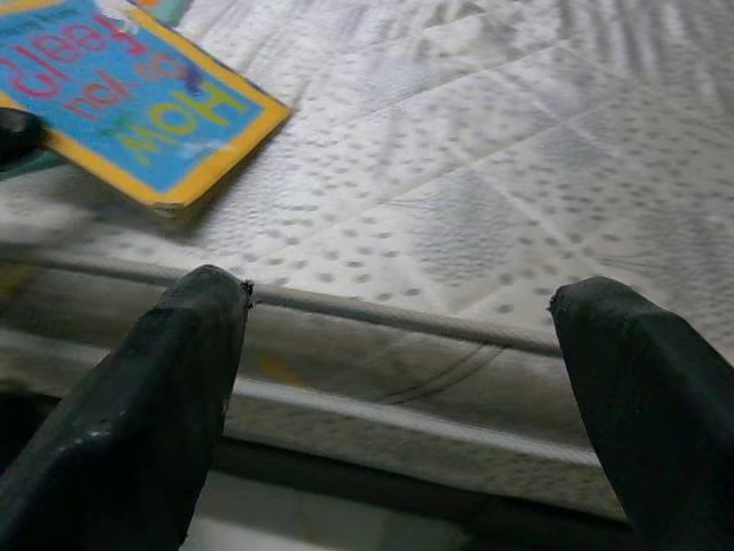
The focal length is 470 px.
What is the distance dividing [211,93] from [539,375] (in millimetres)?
316

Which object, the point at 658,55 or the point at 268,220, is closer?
the point at 268,220

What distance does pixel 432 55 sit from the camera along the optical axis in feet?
1.48

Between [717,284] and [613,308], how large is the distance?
0.27m

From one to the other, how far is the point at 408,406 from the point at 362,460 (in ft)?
0.43

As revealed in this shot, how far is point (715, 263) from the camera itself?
0.29 metres

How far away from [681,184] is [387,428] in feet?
0.90

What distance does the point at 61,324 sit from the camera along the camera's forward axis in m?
0.32

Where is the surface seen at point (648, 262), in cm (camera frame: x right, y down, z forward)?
(17.8, -0.7, 29.6)

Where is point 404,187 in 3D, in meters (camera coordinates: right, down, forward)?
(0.027, -0.061, 0.338)

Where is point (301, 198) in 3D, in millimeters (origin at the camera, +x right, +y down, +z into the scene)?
(-47, -53, 333)

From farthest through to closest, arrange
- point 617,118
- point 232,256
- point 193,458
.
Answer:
1. point 617,118
2. point 232,256
3. point 193,458

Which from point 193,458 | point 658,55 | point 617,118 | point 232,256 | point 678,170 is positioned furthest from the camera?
point 658,55

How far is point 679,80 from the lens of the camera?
1.388 feet

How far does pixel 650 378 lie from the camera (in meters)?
0.07

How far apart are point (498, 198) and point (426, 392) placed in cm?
14.6

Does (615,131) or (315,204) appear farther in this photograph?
(615,131)

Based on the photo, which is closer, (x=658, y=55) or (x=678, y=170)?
(x=678, y=170)

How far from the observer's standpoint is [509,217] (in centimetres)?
31.9

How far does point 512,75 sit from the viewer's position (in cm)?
42.9

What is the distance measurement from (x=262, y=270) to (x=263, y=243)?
0.02 m

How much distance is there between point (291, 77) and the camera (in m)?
0.43

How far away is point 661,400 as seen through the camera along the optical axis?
66 mm
